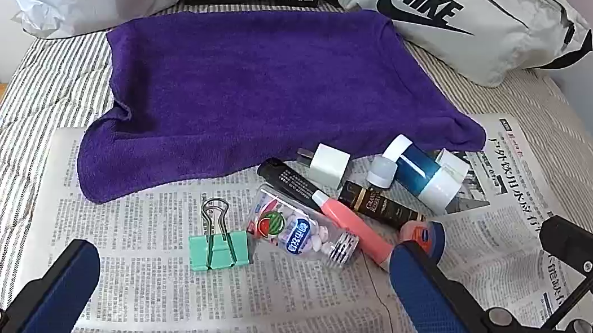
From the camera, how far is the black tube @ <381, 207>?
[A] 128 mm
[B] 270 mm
B

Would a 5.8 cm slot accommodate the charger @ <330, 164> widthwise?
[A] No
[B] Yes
B

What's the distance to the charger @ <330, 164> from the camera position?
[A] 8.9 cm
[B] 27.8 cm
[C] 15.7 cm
B

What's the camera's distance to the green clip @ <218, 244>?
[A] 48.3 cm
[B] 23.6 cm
B

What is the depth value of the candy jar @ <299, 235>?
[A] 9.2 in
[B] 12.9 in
A

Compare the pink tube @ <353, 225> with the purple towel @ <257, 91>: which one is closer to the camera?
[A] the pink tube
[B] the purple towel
A

